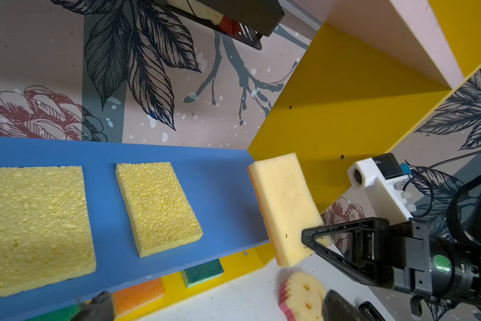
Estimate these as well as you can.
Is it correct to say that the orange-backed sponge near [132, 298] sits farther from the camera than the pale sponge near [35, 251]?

yes

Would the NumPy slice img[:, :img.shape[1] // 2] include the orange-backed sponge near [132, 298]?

yes

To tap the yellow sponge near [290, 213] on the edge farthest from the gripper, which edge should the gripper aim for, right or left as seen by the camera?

right

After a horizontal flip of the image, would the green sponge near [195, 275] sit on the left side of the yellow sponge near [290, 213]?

no

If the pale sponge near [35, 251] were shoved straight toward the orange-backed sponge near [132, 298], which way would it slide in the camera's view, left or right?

right

